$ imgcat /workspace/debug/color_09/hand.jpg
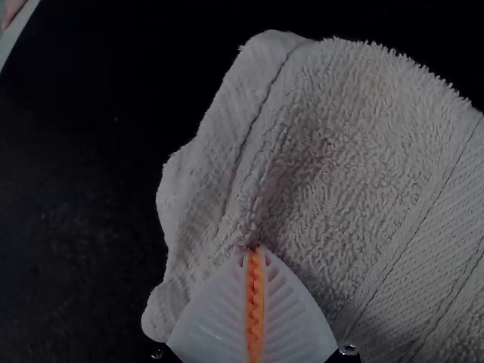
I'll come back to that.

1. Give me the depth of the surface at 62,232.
229 millimetres
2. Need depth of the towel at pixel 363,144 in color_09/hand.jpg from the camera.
135 millimetres
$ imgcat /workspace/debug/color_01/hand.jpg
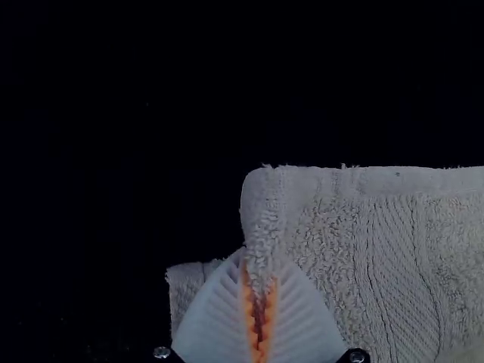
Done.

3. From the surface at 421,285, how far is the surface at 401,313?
15 millimetres
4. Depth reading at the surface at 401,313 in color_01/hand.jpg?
152 millimetres
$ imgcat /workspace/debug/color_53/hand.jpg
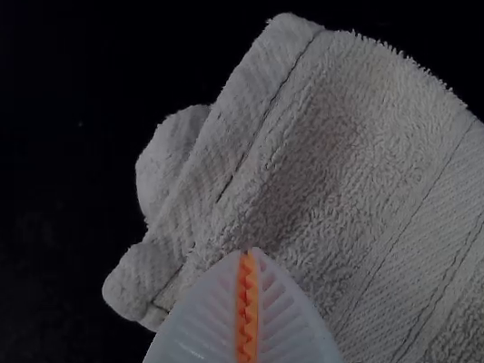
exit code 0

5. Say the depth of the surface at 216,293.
122 millimetres
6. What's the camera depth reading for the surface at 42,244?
255 millimetres
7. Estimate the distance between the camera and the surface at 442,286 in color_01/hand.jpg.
155 millimetres
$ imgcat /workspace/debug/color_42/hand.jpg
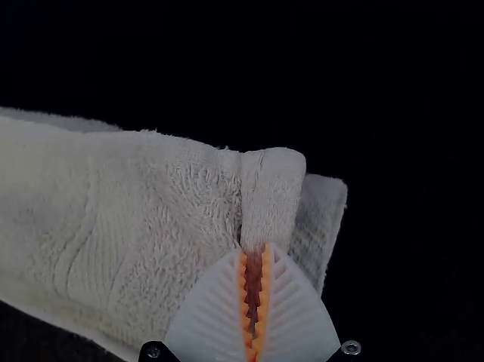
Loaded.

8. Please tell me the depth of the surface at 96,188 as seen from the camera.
154 millimetres
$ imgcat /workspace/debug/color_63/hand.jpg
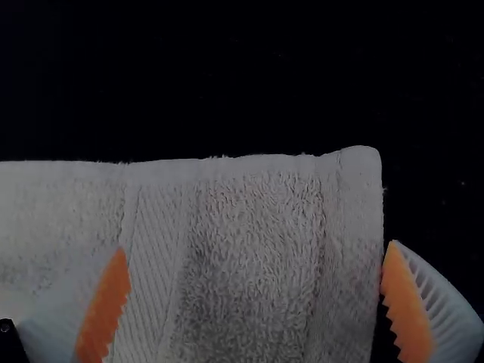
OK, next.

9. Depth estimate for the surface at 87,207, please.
148 millimetres
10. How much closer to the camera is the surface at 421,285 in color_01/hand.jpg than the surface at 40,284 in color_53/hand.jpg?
90 millimetres
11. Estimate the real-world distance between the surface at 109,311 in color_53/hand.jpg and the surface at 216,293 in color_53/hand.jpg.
110 millimetres
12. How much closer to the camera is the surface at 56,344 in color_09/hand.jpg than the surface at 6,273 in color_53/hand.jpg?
60 millimetres
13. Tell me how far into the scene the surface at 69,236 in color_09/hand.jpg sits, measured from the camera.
225 millimetres
